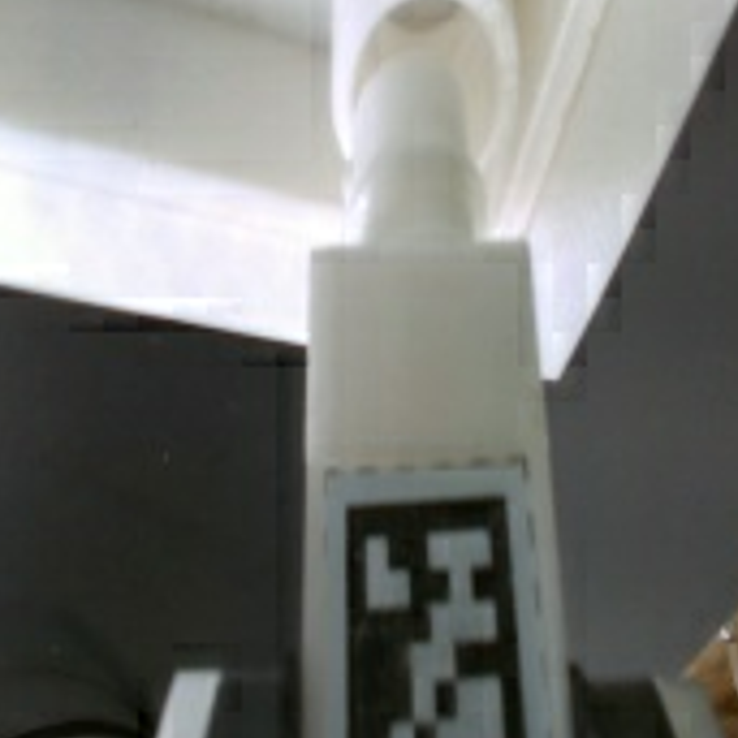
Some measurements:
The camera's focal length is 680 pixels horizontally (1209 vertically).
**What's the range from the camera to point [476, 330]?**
3 in.

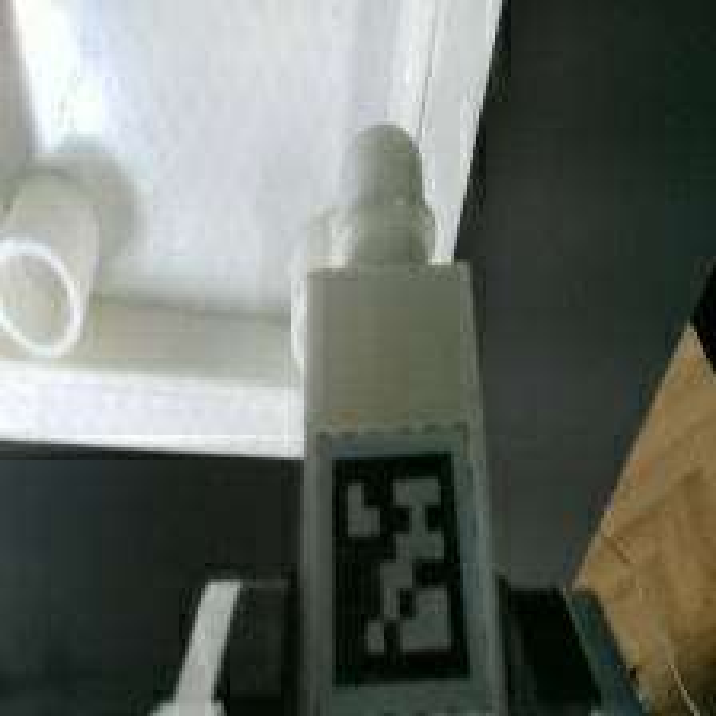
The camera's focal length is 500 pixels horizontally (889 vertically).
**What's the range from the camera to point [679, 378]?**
53 in.

